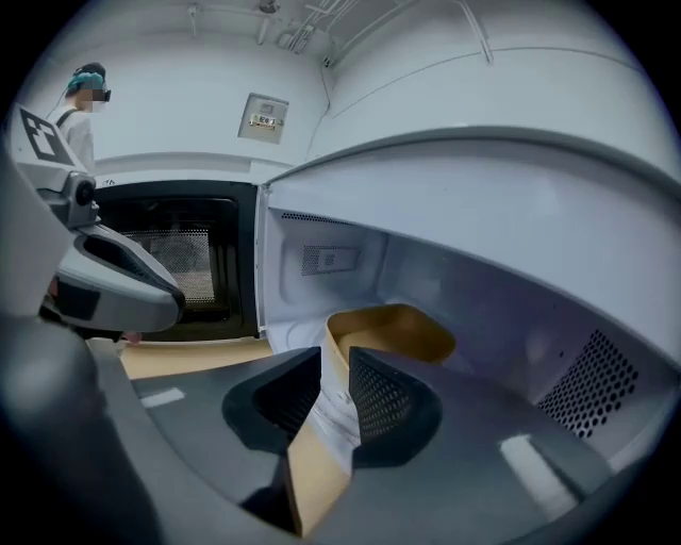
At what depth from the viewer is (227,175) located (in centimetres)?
137.2

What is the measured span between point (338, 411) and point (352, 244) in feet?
0.845

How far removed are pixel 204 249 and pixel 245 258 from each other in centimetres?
5.7

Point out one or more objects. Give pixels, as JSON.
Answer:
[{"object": "container", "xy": [397, 331]}]

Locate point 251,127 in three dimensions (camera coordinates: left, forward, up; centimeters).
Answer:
(93.2, 124.2, 145.7)

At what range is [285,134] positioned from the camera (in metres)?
1.452

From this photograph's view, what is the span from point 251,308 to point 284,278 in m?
0.068

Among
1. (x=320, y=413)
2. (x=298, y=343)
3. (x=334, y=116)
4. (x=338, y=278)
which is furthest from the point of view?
(x=334, y=116)

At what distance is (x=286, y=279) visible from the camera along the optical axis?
0.797ft

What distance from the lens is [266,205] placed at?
0.174 m

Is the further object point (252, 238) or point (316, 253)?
point (316, 253)

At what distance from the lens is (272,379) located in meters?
0.065

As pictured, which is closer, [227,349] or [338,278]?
[227,349]

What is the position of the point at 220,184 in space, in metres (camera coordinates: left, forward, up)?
(0.134, 0.144, 0.091)

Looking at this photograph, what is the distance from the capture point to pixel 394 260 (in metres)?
0.345

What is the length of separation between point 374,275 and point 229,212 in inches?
11.77

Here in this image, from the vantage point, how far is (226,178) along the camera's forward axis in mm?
1381

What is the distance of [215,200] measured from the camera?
5.89 inches
